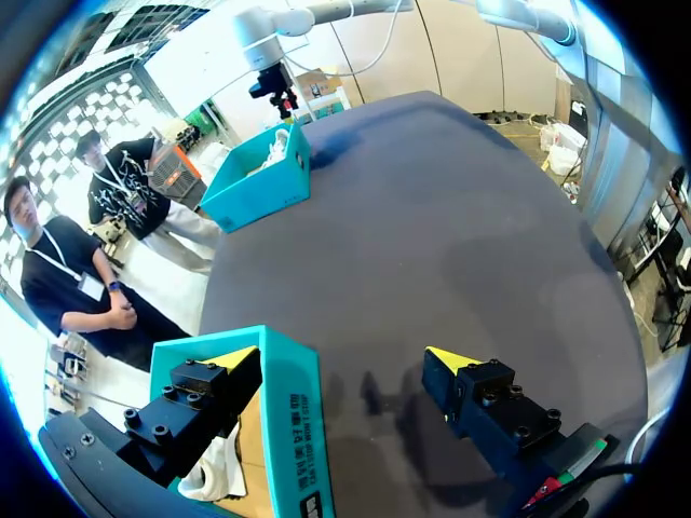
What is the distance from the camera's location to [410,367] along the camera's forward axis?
302mm

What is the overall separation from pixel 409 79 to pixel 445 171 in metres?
1.985

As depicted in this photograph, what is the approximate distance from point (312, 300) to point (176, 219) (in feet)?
4.389

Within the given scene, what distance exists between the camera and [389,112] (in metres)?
0.786

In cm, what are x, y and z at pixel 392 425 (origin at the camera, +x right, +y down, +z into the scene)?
(7.0, 23.0, 26.1)

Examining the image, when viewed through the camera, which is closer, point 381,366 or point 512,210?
point 381,366

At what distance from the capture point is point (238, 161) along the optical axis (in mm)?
807

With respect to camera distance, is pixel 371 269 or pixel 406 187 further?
pixel 406 187

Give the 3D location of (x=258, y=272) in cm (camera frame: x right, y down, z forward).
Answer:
(-20.0, 1.9, 51.5)

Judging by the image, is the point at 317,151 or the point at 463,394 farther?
the point at 317,151

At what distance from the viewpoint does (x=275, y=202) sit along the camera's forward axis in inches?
23.50

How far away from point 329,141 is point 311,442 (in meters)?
0.886

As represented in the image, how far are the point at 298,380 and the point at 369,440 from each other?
5.55 inches

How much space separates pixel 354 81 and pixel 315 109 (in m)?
0.499

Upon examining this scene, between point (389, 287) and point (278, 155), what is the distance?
0.531 m

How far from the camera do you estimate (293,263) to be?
49.1 cm

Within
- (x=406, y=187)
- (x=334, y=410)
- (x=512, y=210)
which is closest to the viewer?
(x=334, y=410)

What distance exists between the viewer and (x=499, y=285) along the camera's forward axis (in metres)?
0.313

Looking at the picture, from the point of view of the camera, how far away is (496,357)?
10.23 inches

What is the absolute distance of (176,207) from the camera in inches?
47.11

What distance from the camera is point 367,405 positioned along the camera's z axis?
0.951ft

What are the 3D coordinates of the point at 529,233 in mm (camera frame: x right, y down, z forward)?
(363, -60, 334)

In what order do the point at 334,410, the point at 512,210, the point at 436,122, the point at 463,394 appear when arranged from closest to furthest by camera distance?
the point at 463,394
the point at 334,410
the point at 512,210
the point at 436,122
